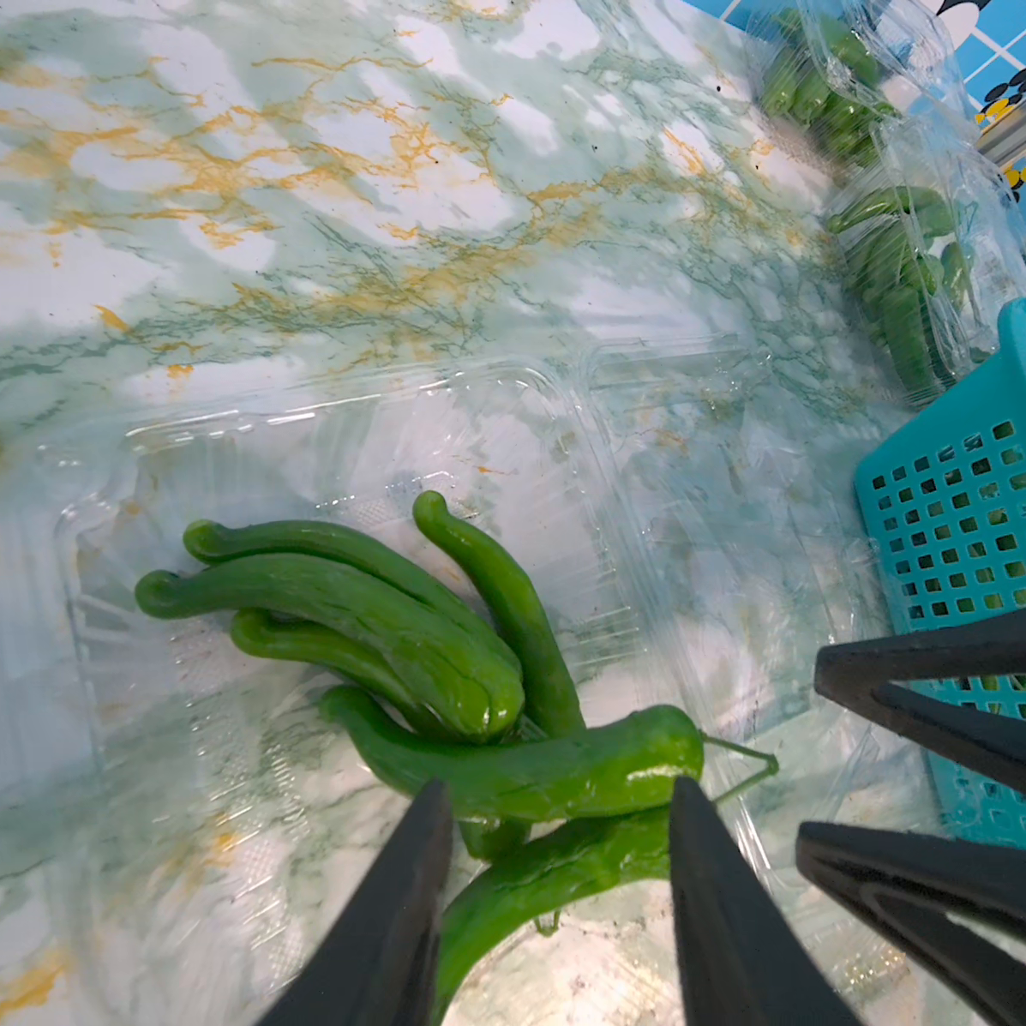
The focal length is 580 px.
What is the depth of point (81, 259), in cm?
17.3
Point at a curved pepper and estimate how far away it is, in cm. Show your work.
Pixel: (456, 676)
Edges: (201, 571), (522, 698)
Size in pixels = √((522 − 201)² + (698 − 571)²) = 345 px
Real size ≈ 9.3 cm
Distance = focal length × real size / size in pixels = 580 × 9.3 / 345 = 15.6 cm
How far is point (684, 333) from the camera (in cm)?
30.0
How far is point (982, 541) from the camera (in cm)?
25.8
